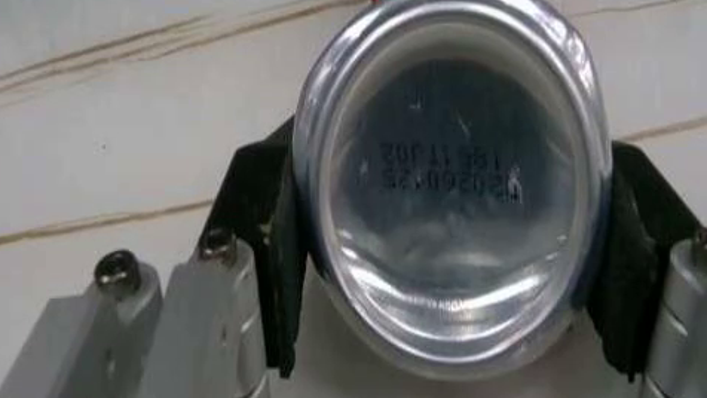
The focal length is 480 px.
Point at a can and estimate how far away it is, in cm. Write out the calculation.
Position in the image: (453, 165)
Edges: (302, 208), (610, 146)
Span in the image = √((610 − 302)² + (208 − 146)²) = 314 px
Physical span ≈ 6.6 cm
Distance from the camera = focal length × physical span / span in the image = 480 × 6.6 / 314 = 10.1 cm
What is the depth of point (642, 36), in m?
0.154
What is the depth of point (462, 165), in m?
0.105
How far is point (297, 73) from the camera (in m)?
0.181
